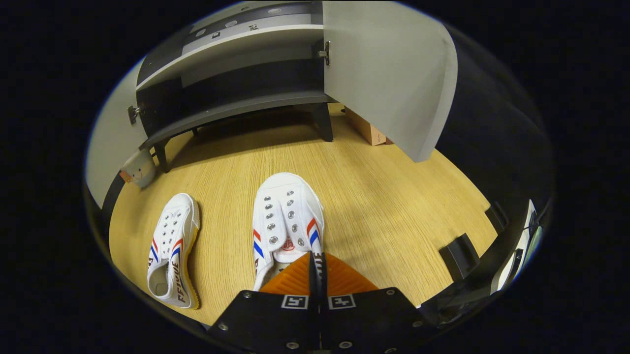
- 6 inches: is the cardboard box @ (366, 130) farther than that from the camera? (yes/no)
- yes
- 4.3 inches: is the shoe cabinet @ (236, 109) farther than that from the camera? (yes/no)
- yes
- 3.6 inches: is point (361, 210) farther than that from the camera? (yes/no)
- yes
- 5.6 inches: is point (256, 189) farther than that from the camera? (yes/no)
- yes
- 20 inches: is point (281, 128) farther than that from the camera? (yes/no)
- no
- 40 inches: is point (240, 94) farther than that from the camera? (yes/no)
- no
